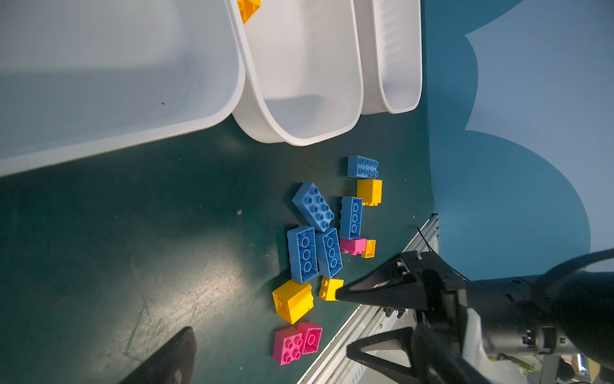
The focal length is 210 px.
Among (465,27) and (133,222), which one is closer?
(133,222)

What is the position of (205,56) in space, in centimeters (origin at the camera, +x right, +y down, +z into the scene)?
(-7.8, -11.5, 17.3)

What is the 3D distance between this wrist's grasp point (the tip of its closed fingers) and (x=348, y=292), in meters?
0.134

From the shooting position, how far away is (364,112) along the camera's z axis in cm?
34.3

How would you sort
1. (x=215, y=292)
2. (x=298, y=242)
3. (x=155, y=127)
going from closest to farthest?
(x=155, y=127)
(x=215, y=292)
(x=298, y=242)

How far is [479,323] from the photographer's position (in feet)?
0.558

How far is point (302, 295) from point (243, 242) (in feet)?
0.318

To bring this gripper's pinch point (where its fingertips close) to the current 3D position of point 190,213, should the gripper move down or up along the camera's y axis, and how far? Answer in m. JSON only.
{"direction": "up", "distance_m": 0.048}

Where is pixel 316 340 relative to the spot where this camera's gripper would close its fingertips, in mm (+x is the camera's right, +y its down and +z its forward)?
(20, 125, 217)

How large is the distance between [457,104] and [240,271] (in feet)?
2.181

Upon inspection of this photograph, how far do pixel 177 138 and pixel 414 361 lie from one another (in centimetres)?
21.7

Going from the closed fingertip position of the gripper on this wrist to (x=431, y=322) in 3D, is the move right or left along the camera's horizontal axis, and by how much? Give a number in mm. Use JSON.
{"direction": "right", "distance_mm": 114}

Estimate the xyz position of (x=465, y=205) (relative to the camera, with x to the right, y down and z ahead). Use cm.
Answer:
(48.9, -1.2, 64.6)

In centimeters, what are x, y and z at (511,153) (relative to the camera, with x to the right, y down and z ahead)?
(52.3, -13.3, 53.9)

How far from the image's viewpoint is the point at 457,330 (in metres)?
0.174

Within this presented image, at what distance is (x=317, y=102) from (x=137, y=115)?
0.667 ft

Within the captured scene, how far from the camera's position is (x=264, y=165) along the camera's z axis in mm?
249

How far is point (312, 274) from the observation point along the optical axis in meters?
0.292

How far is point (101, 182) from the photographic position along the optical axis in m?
0.155

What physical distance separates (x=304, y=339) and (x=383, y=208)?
292 millimetres

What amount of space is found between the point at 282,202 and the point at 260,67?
0.142 m

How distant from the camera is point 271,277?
0.269 m

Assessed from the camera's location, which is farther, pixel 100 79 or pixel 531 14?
pixel 531 14

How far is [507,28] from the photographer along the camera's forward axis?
1.538 feet

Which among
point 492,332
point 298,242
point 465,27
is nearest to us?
point 492,332

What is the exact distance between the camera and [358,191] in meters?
0.384

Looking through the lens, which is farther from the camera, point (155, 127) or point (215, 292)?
point (215, 292)
